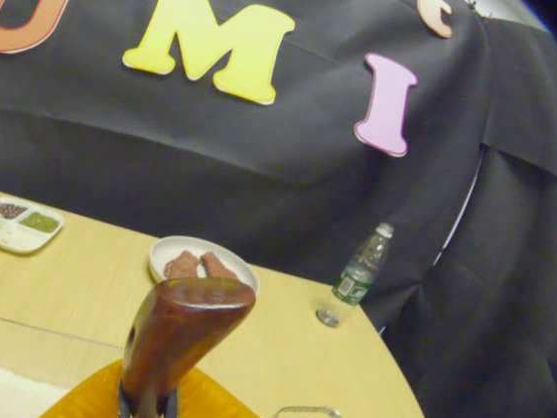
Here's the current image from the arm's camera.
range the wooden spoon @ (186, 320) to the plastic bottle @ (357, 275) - 52 cm
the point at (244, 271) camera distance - 59 cm
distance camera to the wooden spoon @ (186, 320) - 7 cm
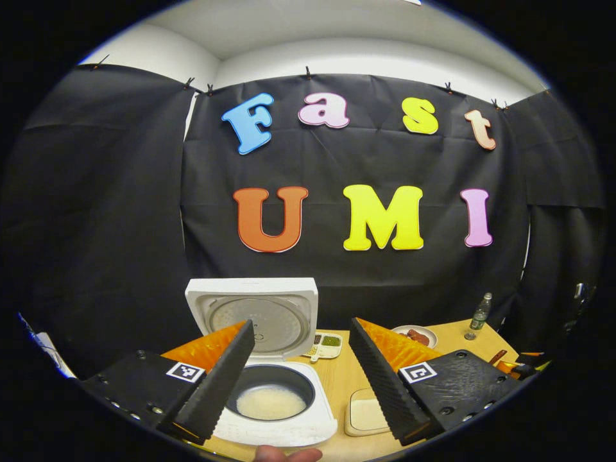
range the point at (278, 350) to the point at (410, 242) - 68 cm
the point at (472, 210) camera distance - 67 cm
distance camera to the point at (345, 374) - 43 cm
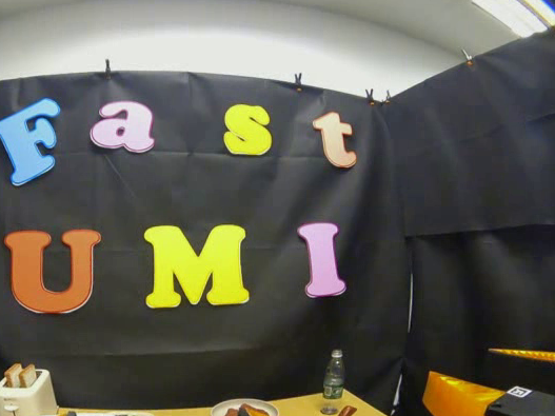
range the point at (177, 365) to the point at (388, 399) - 88 cm
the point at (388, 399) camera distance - 112 cm
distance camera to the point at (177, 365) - 92 cm
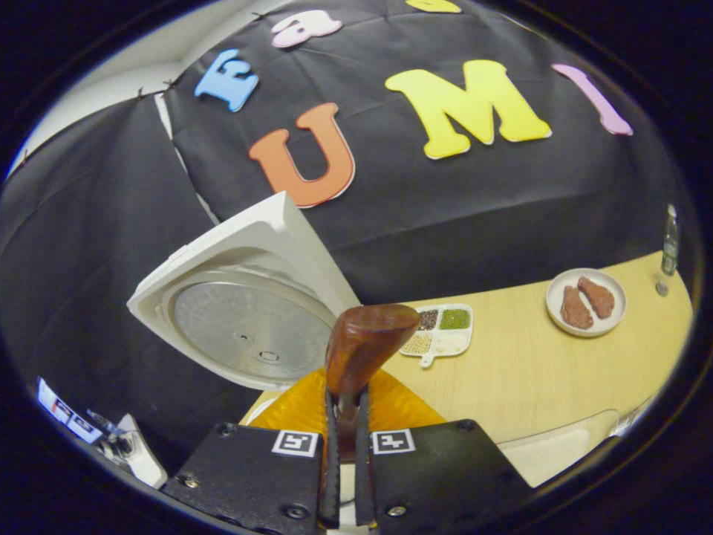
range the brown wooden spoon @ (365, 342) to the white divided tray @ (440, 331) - 46 cm
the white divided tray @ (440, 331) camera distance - 48 cm
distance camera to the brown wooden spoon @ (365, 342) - 8 cm
